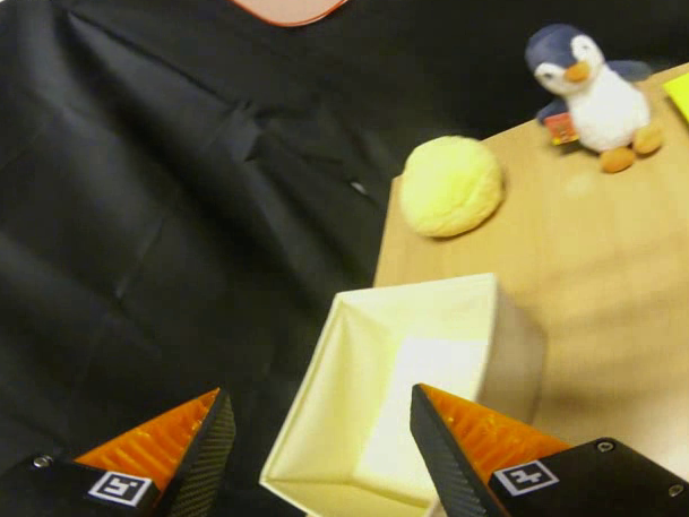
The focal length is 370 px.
Checking: how far is the spot at (505, 134) from my camera right now? No need to be exact.
63 centimetres.
Measure the straight-line distance from the creased black cloth wall at (35, 216) to the spot at (577, 53). No need to be exact.
93 centimetres.
How far away from the viewer does the light wooden worktop at (635, 261) sit? No need to be exact.
35 centimetres.
Tell me which of the creased black cloth wall at (35, 216) and the spot at (404, 105) sits nearer to the lens.
The creased black cloth wall at (35, 216).
is the spot at (472, 253) closer than 20 centimetres to the camera
No.
camera to the spot at (577, 53) distance pls
No need to be exact.
32 centimetres.
The spot at (183, 164) or the spot at (24, 278), which one's closer?
The spot at (24, 278).
